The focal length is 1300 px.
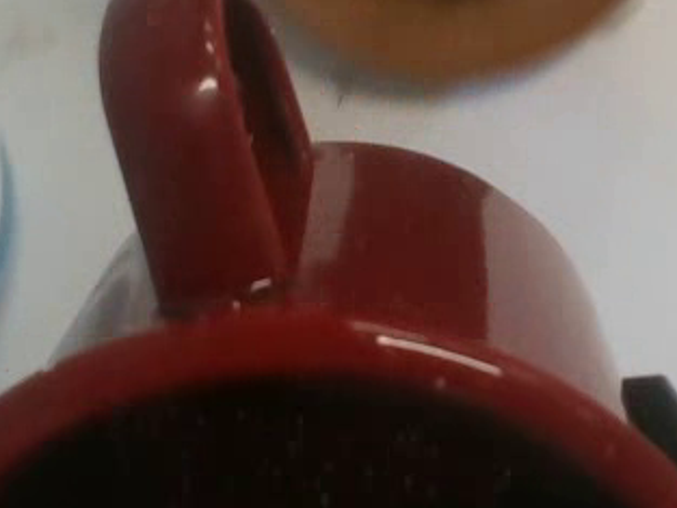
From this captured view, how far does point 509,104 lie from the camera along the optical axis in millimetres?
438

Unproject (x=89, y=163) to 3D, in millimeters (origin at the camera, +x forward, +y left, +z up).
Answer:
(459, 86, 32)

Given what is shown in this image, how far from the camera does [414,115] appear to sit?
1.451ft

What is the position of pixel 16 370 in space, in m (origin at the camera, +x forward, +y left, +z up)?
(0.453, 0.109, -0.040)

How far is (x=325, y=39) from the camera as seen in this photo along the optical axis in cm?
43.3

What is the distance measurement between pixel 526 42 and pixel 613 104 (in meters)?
0.037

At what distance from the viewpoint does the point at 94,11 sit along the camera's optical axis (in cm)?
46.6

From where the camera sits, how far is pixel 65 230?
0.457m

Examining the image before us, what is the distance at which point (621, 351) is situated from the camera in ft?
1.381

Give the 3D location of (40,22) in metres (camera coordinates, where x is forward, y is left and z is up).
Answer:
(0.469, 0.106, 0.082)

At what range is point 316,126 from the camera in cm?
44.7

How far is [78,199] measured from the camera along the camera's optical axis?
18.01 inches

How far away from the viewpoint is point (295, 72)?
45.1cm
